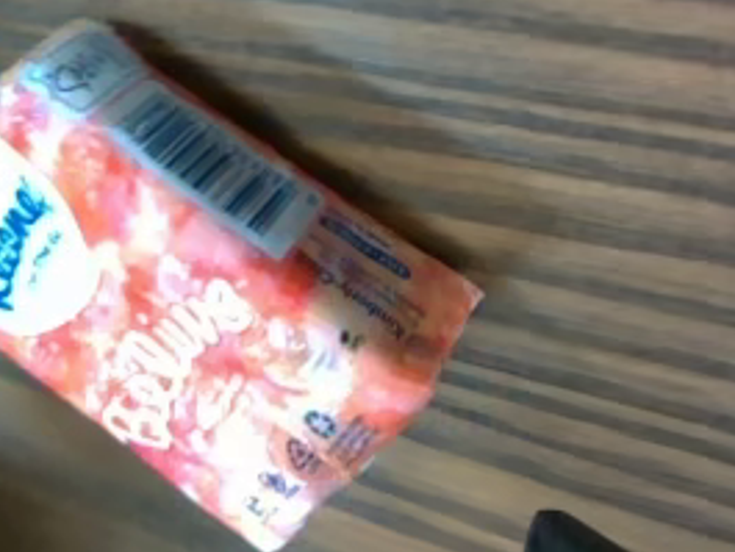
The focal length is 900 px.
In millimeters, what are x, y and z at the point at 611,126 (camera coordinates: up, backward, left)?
(20, -125, -31)

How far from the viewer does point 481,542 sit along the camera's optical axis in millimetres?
168

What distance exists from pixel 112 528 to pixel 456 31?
138 mm

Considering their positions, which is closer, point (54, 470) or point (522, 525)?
point (522, 525)

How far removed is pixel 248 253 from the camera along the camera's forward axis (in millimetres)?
120

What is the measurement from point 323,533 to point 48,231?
8.6 cm

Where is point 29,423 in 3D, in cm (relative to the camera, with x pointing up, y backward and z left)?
(-3.4, -19.4, 7.6)

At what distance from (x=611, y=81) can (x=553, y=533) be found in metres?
0.058

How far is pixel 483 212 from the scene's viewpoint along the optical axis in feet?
0.446

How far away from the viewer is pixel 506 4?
0.121 metres

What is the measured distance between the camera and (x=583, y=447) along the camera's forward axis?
151 millimetres

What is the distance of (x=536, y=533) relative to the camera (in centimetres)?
9.9

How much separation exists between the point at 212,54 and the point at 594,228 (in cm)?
6.0

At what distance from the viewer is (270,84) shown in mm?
135

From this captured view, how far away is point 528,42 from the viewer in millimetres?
122

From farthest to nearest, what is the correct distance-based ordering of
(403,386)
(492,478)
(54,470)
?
(54,470), (492,478), (403,386)

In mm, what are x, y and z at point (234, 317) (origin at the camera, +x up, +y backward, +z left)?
(-6, -123, 18)

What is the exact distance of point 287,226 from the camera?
12.4 cm

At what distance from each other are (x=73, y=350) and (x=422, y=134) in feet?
0.207

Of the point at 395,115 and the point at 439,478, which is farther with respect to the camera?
the point at 439,478

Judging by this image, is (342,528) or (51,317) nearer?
(51,317)

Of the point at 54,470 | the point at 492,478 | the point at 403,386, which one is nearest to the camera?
the point at 403,386

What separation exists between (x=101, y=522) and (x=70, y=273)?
9.4 centimetres
